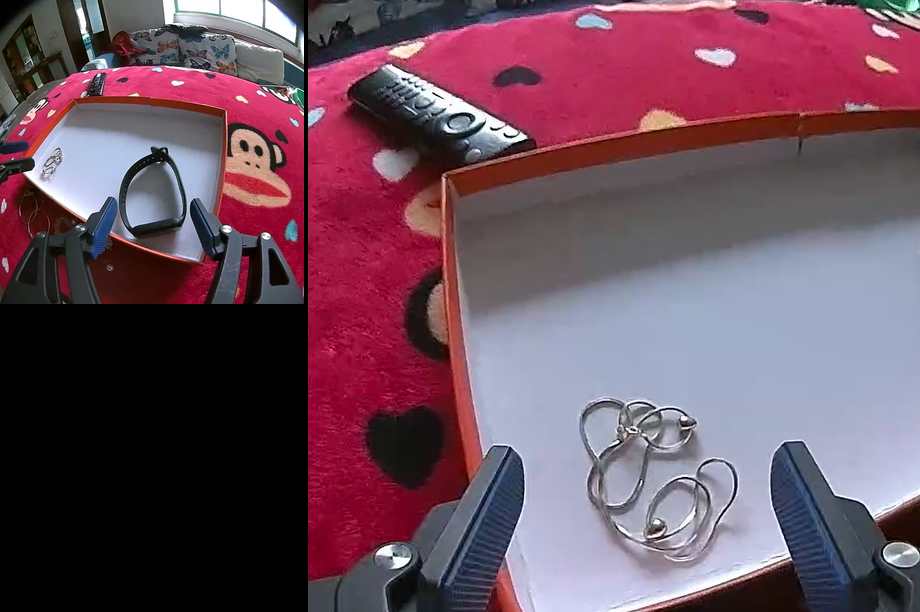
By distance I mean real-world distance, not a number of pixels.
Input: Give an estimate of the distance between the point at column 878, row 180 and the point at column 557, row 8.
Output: 1.222 m
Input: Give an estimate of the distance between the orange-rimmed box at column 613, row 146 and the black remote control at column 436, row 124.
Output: 0.107 m
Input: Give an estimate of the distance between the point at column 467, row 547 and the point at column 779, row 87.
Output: 0.337 m
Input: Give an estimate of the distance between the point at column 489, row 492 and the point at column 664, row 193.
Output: 0.182 m
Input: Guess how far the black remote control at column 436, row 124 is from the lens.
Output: 0.265 m
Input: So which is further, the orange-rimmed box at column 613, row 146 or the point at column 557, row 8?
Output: The point at column 557, row 8
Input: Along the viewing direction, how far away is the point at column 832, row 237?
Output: 0.231 m
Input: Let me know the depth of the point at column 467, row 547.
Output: 0.083 m
